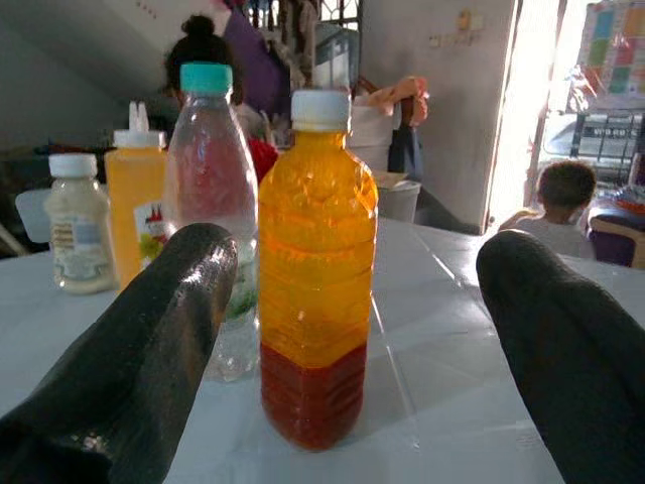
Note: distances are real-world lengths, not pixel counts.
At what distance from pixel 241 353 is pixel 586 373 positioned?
0.773ft

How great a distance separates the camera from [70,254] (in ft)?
1.293

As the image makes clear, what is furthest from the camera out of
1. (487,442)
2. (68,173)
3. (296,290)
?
(68,173)

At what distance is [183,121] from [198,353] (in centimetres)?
19.2

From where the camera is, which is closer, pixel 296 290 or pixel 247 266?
pixel 296 290

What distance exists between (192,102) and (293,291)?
0.128 metres

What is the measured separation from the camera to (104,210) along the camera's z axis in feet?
1.326

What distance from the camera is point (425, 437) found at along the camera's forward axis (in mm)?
245

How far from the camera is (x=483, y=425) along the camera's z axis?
25.7cm

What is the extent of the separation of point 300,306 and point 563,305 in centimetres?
13.5

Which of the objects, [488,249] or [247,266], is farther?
[247,266]

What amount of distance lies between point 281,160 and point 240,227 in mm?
67

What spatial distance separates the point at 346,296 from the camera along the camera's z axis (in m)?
0.194

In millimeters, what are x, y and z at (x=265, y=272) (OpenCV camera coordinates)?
(-28, 19, 207)

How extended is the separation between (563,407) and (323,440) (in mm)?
165

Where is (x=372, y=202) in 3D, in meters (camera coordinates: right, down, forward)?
(0.024, -0.016, 0.195)

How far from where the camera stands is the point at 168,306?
2.60 inches

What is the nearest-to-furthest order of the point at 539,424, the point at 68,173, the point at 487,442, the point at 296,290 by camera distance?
1. the point at 539,424
2. the point at 296,290
3. the point at 487,442
4. the point at 68,173

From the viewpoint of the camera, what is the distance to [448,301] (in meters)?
0.430

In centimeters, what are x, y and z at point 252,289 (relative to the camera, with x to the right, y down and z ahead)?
(-4.5, 3.6, 26.7)

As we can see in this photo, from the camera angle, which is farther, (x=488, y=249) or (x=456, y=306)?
(x=456, y=306)

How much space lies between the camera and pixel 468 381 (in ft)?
0.981

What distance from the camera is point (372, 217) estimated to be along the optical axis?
0.194 meters
